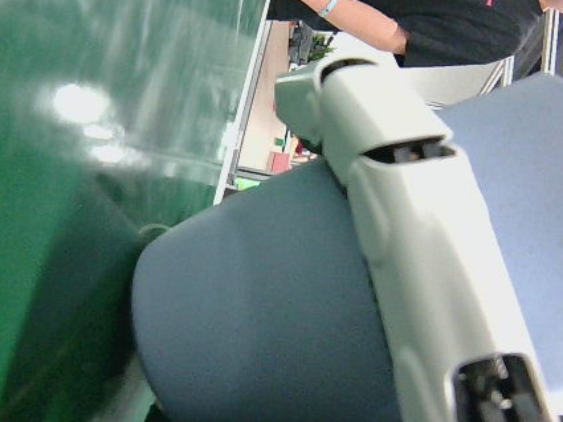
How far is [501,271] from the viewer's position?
0.296ft

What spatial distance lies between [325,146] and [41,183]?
0.181 feet

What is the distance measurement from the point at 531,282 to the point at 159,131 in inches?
4.74

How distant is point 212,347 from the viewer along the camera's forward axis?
12.9 cm

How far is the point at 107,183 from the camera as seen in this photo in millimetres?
154

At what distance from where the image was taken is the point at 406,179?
3.90 inches

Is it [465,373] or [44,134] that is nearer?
[465,373]

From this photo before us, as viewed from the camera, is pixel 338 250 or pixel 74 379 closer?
pixel 338 250

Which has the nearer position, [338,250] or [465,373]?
[465,373]

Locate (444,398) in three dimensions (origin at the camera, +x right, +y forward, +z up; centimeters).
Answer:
(2.2, 8.4, -2.6)

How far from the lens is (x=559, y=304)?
12.4cm

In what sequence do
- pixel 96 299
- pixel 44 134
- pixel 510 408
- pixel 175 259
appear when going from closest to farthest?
pixel 510 408 < pixel 44 134 < pixel 175 259 < pixel 96 299

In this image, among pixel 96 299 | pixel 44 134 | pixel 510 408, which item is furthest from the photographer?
pixel 96 299

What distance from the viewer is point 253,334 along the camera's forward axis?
0.404 feet

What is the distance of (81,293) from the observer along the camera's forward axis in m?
0.149

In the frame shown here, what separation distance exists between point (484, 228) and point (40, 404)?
104 millimetres

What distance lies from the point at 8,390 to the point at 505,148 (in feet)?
0.369

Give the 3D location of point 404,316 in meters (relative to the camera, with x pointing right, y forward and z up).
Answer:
(0.018, 0.091, -0.016)

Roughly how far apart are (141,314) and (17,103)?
0.196 ft

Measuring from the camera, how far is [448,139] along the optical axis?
0.115m

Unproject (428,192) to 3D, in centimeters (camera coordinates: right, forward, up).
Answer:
(2.3, 9.7, 0.3)

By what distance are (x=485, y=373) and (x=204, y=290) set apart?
0.065 metres

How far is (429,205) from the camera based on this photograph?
0.095 meters
